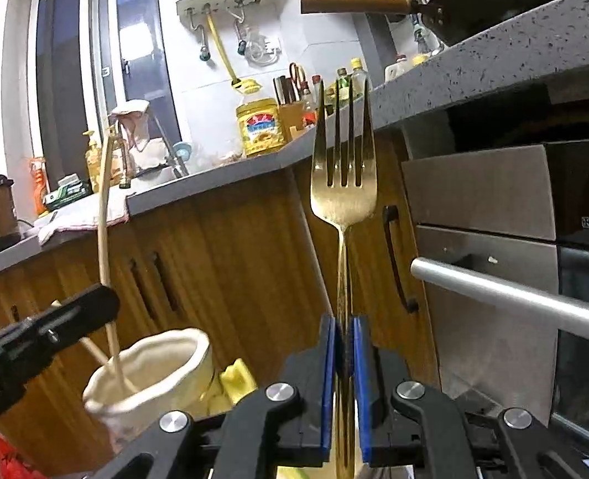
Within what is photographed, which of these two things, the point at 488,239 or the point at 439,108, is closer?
the point at 439,108

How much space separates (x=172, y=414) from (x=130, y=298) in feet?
2.568

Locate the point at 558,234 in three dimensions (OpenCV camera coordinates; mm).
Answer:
(191, -4, 194)

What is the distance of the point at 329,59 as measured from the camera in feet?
3.673

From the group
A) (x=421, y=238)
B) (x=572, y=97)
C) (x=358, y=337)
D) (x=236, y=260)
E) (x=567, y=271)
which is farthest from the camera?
(x=236, y=260)

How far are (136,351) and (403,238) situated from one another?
0.335 meters

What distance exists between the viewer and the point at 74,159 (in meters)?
1.258

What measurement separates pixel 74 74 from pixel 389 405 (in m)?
1.759

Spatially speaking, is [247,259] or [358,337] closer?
[358,337]

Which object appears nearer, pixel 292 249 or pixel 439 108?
pixel 439 108

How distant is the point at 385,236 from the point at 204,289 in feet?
1.633

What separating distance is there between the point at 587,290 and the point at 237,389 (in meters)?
0.242

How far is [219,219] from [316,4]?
527mm

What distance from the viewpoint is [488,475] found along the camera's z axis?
53 mm

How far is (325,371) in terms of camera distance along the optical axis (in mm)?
88

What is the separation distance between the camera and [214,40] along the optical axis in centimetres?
121.4

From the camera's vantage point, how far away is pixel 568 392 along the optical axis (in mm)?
209

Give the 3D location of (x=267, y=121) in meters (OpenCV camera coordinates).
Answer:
(-0.101, -0.412, 1.150)

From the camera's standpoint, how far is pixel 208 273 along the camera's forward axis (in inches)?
31.58

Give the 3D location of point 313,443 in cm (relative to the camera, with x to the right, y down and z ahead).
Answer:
(0.3, 4.4, 6.5)

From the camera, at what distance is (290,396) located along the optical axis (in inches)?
3.03

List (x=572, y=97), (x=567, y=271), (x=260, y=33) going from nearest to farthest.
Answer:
1. (x=567, y=271)
2. (x=572, y=97)
3. (x=260, y=33)

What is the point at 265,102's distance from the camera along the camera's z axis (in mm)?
1148
